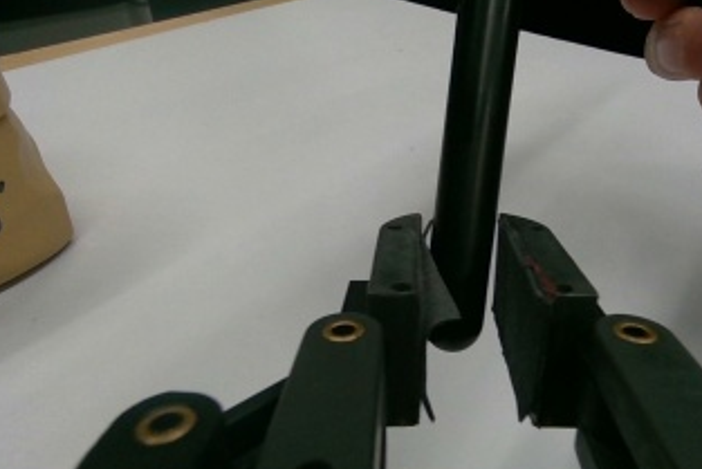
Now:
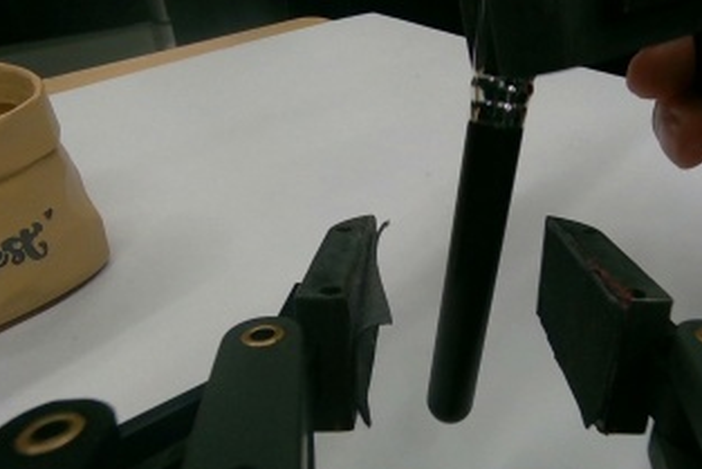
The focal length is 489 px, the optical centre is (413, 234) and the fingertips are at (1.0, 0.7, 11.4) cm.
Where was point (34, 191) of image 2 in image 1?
out of view
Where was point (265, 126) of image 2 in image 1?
[242, 101]
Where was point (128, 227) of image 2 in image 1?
[93, 205]
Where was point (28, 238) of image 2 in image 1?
out of view
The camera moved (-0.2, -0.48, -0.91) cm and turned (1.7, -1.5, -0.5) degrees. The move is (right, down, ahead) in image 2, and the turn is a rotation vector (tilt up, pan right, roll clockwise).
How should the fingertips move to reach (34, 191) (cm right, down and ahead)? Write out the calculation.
Match in image 1: out of view, so can't triangulate
Depth ≈ 17.0 cm
Right of the camera = (x − centre x) × depth ÷ focal length = (34 − 413) × 17.0 ÷ 489 = -13.2 cm
Down from the camera = (y − centre y) × depth ÷ focal length = (191 − 234) × 17.0 ÷ 489 = -1.5 cm
From the fingertips = (right, down, depth) − fingertips = (-13.2, -1.5, 17.0) − (1.0, 0.7, 11.4) = (-14.2, -2.2, 5.6) cm
If I closed now, would that point be between the fingertips? no
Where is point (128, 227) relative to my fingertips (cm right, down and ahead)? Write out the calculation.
Match in image 1: (93, 205)
Lens distortion: small, but the point shifts too little to triangulate reliably
Depth ≈ 23.4 cm
Right of the camera = (x − centre x) × depth ÷ focal length = (128 − 413) × 23.4 ÷ 489 = -13.6 cm
Down from the camera = (y − centre y) × depth ÷ focal length = (227 − 234) × 23.4 ÷ 489 = -0.3 cm
From the fingertips = (right, down, depth) − fingertips = (-13.6, -0.3, 23.4) − (1.0, 0.7, 11.4) = (-14.6, -1.0, 12.0) cm
If I closed now, would that point be between the fingertips? no
